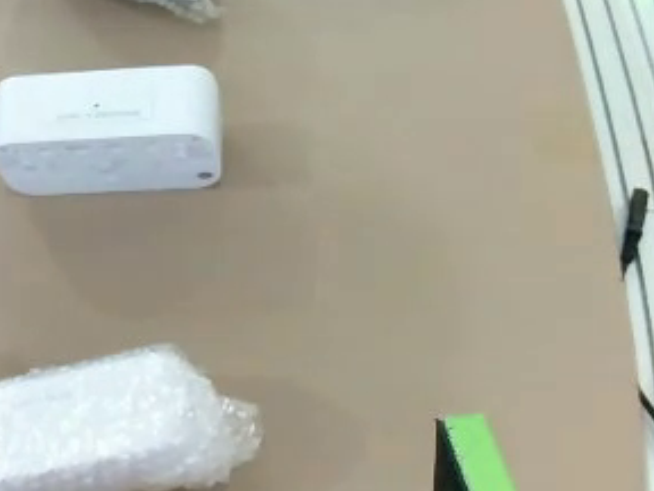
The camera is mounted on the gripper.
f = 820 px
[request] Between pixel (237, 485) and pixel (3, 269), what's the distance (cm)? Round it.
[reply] 20
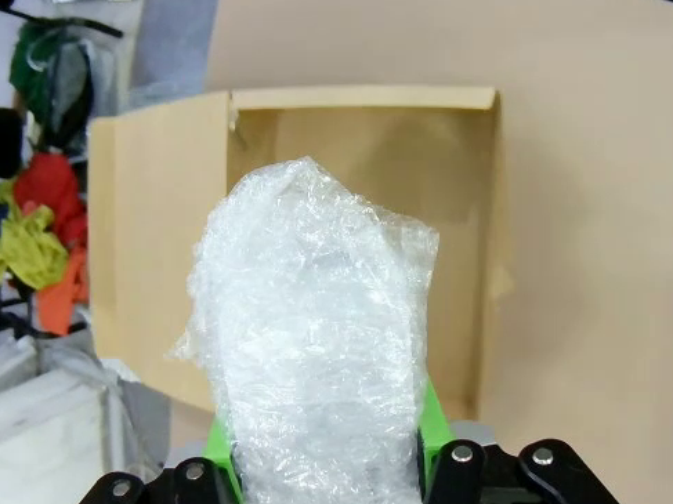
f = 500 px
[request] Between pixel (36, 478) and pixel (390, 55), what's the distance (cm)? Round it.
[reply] 158
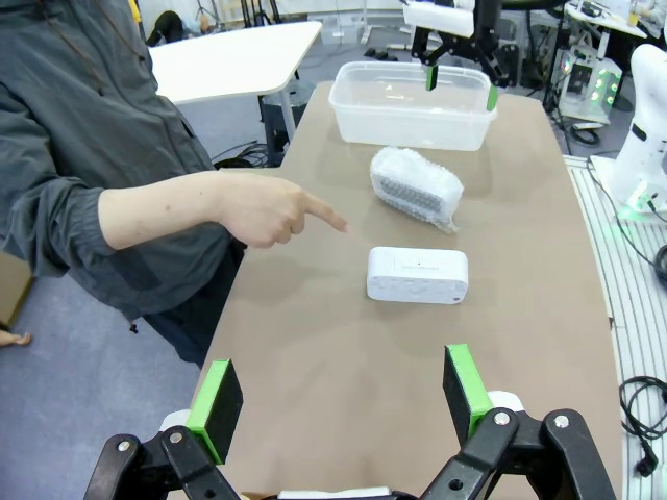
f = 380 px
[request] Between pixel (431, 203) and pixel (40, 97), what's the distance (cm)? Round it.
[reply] 58
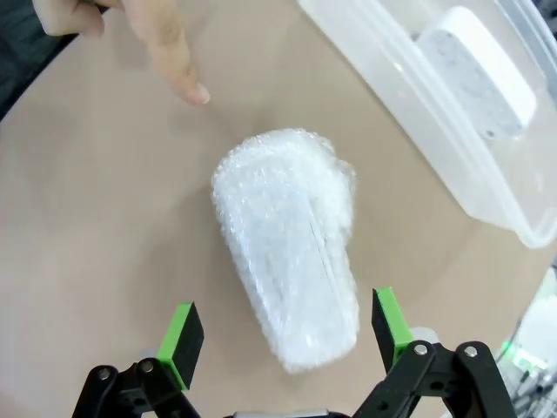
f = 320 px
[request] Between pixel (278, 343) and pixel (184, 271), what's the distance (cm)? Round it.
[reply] 10
